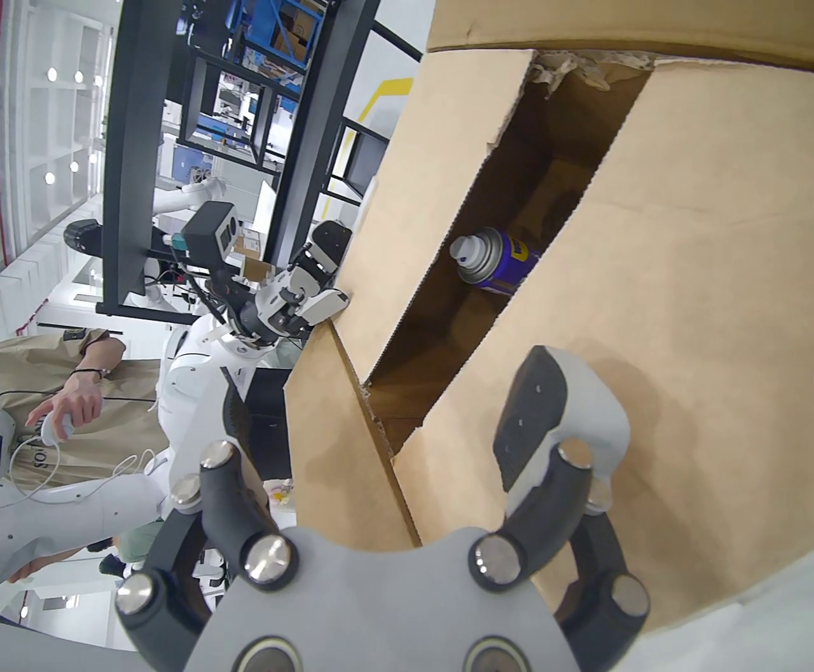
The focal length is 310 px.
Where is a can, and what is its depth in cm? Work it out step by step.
Location: (492, 260)
Edge pixels: (477, 287), (504, 233)
Size in pixels = √((504 − 477)² + (287 − 233)²) = 60 px
Real size ≈ 4.4 cm
Distance from the camera = focal length × real size / size in pixels = 310 × 4.4 / 60 = 22.7 cm
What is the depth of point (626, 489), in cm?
9.2
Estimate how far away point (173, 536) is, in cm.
7.0
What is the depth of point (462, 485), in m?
0.148
